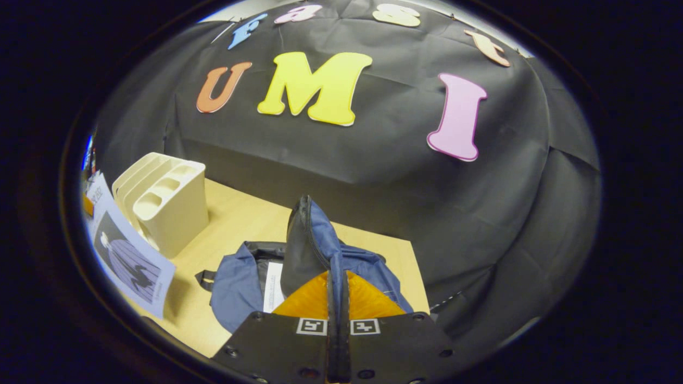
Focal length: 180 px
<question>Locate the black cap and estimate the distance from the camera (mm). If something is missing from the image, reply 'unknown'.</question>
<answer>unknown</answer>
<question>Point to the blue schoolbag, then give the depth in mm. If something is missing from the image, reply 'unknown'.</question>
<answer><236, 279>, 262 mm</answer>
